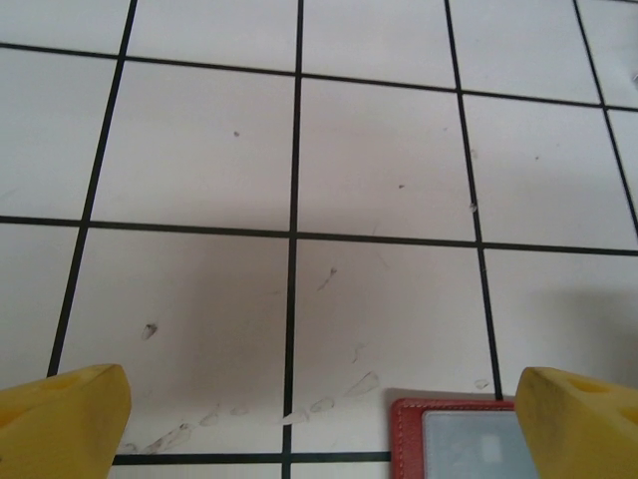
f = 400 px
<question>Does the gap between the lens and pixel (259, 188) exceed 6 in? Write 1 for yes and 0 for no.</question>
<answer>1</answer>
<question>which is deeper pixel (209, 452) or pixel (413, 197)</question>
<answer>pixel (413, 197)</answer>
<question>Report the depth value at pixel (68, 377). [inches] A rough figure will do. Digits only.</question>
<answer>3</answer>
